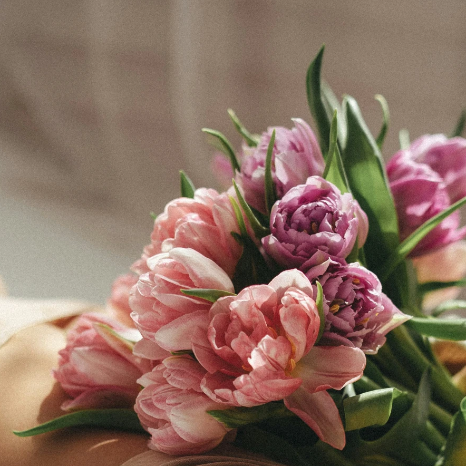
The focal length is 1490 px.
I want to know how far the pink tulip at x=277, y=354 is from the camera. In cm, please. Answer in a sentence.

Relative to the camera, the pink tulip at x=277, y=354 sits at a depth of 85 centimetres.

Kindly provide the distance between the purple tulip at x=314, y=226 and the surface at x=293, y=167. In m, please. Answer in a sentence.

The actual distance between the purple tulip at x=314, y=226 and the surface at x=293, y=167 is close to 0.07 metres.

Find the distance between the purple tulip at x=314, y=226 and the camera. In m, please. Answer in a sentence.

The purple tulip at x=314, y=226 appears at a camera distance of 0.88 metres.

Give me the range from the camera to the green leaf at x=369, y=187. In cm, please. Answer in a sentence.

Looking through the camera, the green leaf at x=369, y=187 is about 99 centimetres away.

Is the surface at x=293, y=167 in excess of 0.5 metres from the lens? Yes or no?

yes

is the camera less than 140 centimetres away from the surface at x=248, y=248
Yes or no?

yes

